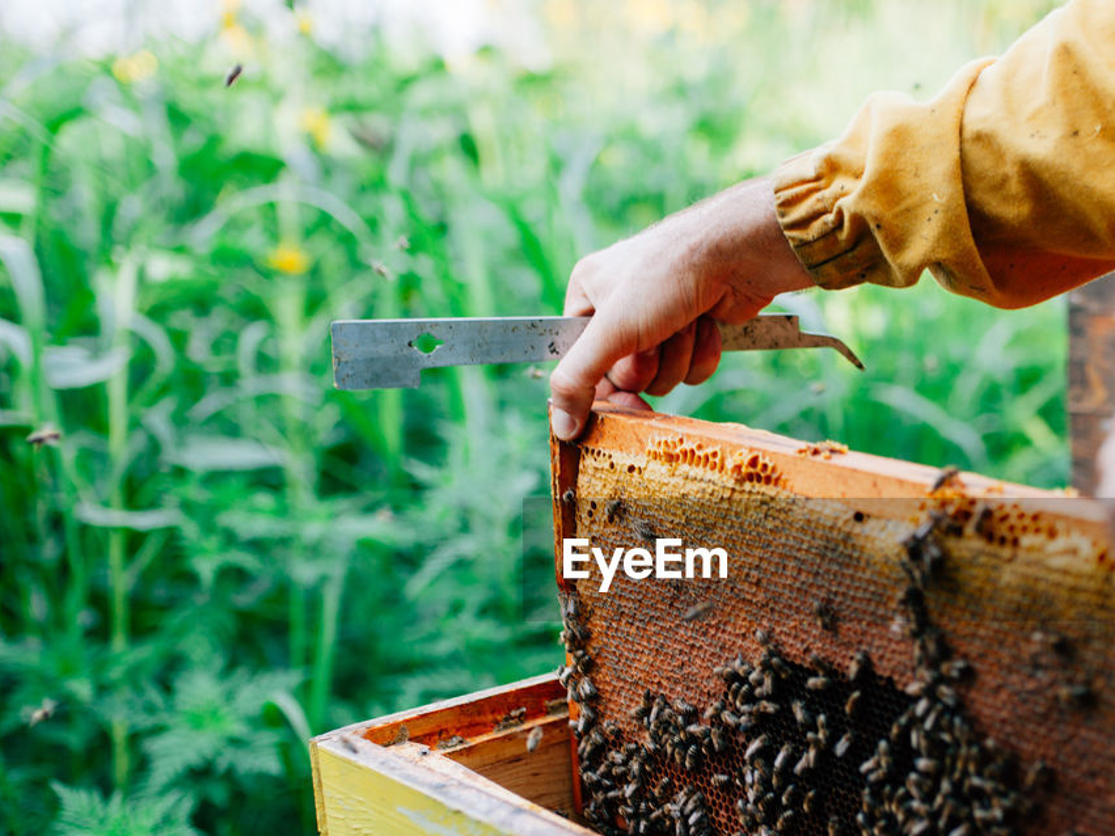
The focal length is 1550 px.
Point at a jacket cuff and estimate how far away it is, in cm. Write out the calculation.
Location: (826, 219)
Opposite edges: (797, 155), (853, 286)
Size in pixels = √((853 − 797)² + (286 − 155)²) = 142 px
Real size ≈ 7.9 cm
Distance from the camera = focal length × real size / size in pixels = 1550 × 7.9 / 142 = 86.2 cm
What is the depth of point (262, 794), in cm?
135.4
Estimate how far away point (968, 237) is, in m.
0.823
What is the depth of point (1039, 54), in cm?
80.3
